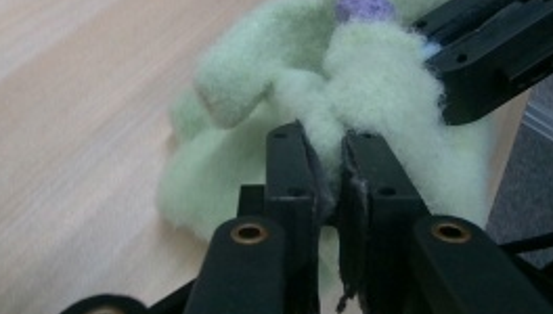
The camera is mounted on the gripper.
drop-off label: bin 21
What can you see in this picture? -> There are black gripper jaws, a fuzzy pale green thing with a bit of purple, another black mechanical part, and a light wooden surface.
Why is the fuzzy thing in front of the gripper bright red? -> It isn't bright red; it's pale green.
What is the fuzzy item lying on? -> A light wooden surface.
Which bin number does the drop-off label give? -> The label gives bin 21.
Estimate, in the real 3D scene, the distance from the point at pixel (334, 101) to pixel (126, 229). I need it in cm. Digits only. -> 9.7
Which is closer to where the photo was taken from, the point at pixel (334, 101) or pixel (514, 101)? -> point at pixel (334, 101)
